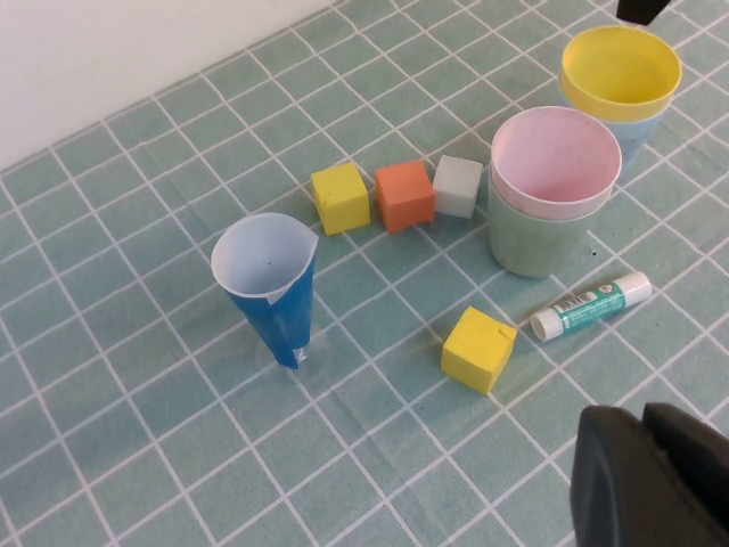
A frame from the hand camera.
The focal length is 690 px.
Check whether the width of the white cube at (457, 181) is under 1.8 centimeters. No.
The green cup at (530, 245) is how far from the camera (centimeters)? 44.8 centimeters.
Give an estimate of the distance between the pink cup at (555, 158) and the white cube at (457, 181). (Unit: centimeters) 7.5 centimeters.
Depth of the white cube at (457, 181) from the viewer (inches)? 20.1 inches.
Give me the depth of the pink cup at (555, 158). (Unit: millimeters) 463 millimeters.
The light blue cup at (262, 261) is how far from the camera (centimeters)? 40.6 centimeters.
